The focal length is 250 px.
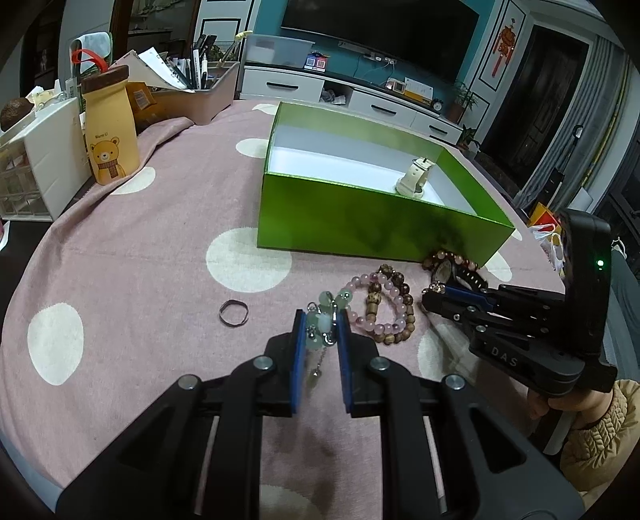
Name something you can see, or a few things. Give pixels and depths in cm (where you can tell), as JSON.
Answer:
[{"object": "green box", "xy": [359, 221], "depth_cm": 19.3}, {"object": "pale green bead charm", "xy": [320, 323], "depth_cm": 12.5}, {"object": "worktop", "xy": [133, 257], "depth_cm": 16.4}, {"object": "plain dark ring", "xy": [234, 313]}, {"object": "cream watch", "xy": [416, 179], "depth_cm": 29.0}]

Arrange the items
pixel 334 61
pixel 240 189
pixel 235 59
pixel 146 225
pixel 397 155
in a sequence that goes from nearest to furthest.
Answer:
pixel 146 225 → pixel 240 189 → pixel 397 155 → pixel 235 59 → pixel 334 61

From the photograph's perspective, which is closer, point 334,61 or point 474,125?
point 334,61

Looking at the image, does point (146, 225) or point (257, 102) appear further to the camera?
point (257, 102)

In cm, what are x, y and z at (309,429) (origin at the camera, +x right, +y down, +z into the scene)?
(-0.7, 10.7, 12.2)

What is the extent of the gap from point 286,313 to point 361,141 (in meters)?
0.282

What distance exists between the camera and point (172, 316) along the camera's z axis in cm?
14.6

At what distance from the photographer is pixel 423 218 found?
0.195 meters

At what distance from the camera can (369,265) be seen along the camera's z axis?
0.227 meters

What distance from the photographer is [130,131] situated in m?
0.199

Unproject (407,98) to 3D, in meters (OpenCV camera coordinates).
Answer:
(0.766, -1.358, 1.740)

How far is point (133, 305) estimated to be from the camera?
0.140 m

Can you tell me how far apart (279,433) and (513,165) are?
3.233 m

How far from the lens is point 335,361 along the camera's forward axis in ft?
0.517

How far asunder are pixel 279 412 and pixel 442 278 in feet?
0.670

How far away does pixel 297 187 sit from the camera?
0.538 feet

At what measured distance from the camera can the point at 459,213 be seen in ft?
0.630

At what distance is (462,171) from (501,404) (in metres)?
0.311
